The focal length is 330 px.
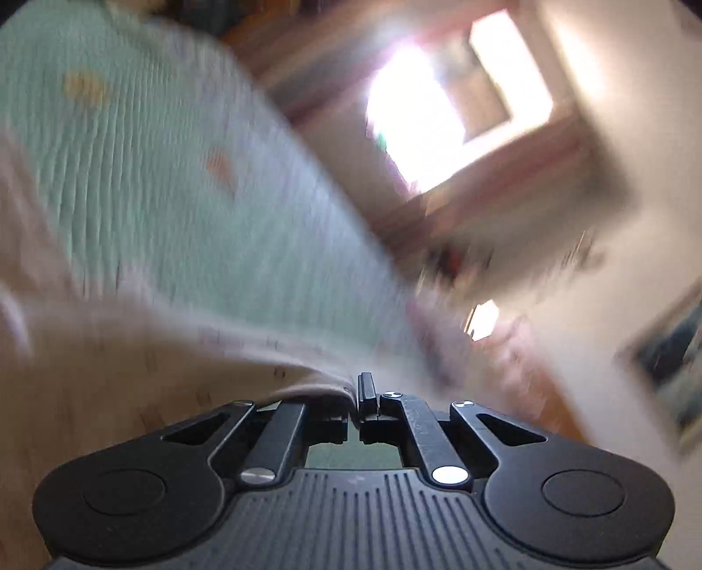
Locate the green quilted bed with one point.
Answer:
[154,176]

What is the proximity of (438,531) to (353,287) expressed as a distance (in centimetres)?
83.5

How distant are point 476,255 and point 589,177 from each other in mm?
1439

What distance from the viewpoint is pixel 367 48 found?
66.50 inches

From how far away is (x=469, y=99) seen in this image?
8.013 ft

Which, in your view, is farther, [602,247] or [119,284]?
[602,247]

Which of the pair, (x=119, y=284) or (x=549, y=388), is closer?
(x=119, y=284)

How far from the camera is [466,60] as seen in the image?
2218 mm

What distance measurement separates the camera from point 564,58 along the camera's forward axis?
1596mm

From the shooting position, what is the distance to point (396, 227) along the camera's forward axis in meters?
2.473

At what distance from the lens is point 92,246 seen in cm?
21.5

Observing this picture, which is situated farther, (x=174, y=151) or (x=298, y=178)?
(x=298, y=178)

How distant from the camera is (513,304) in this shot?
218.4 cm

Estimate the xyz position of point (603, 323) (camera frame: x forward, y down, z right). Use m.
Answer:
(1.590, 0.124, 1.522)

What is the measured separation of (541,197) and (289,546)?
9.857ft

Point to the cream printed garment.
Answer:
[132, 386]

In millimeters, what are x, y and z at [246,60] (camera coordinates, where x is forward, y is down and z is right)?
(1592, -1552, -691)

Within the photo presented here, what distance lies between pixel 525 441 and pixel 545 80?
3.047 m

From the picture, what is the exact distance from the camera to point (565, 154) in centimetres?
215.2
